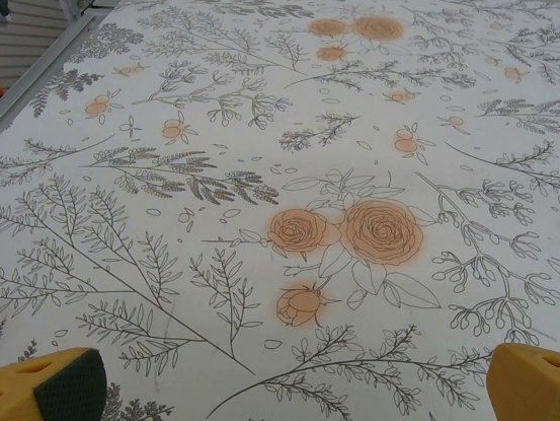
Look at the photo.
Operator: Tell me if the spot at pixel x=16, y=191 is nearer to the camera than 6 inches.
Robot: No
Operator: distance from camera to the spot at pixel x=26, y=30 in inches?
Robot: 14.4 inches or so.
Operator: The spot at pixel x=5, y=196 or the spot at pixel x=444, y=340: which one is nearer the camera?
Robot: It looks like the spot at pixel x=444, y=340 is nearer.
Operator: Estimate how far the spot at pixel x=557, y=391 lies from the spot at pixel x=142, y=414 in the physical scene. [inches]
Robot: Just about 5.2 inches.
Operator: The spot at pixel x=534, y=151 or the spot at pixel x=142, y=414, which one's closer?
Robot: Should be the spot at pixel x=142, y=414.
